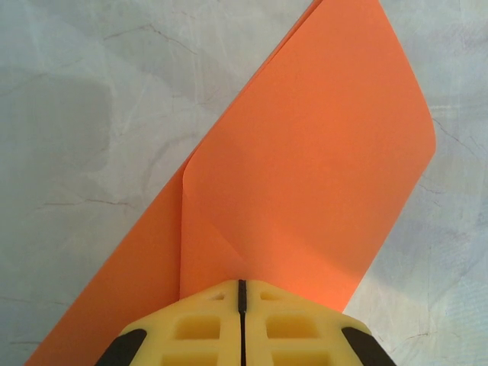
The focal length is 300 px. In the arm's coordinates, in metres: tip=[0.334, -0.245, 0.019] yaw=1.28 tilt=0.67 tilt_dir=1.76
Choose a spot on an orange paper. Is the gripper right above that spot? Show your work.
Orange paper: at (288, 197)
Where the gripper would land: (238, 294)
Offset right in the picture ~ 0.018 m
Offset up in the picture ~ 0.029 m
Picture right, in the arm's axes = (cos(yaw), sin(yaw)) = (cos(1.28), sin(1.28)) = (0.287, 0.958)
Picture up, in the arm's axes = (-sin(yaw), cos(yaw)) = (-0.958, 0.287)
Move = offset right * picture right + offset up * picture up = 0.018 * (0.287, 0.958) + 0.029 * (-0.958, 0.287) = (-0.023, 0.026) m
Target = tip + move = (0.334, -0.245) + (-0.023, 0.026) = (0.311, -0.219) m
Length of the move = sqrt((-0.023)**2 + 0.026**2) = 0.035 m
Lined up (within 0.02 m)? 0.035 >= 0.02, so no
